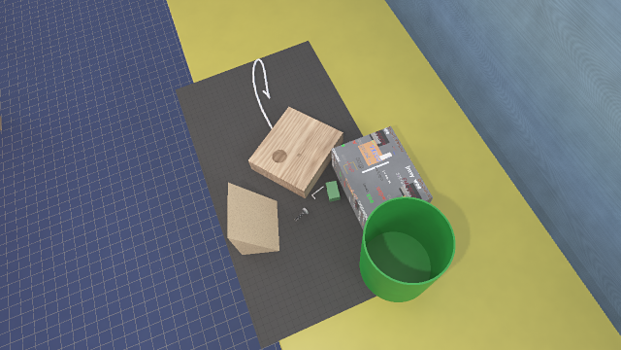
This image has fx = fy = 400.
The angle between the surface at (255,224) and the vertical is 34 degrees.
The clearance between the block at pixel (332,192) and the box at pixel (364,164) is 8 millimeters.
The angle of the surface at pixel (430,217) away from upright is 0 degrees.
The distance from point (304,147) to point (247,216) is 192 millimeters.
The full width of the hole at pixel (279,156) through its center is 32 millimeters.
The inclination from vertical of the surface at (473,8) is 0 degrees.
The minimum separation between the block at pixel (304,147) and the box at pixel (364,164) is 9 millimeters.
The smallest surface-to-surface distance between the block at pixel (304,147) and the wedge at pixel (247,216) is 34 millimeters.
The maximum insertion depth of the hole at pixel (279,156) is 19 millimeters.
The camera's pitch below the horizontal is 64 degrees.
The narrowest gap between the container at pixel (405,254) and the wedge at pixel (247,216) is 156 millimeters.
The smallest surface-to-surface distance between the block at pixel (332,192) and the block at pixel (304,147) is 22 millimeters.
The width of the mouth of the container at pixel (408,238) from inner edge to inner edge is 130 millimeters.
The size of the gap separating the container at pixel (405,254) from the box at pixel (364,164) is 5 millimeters.
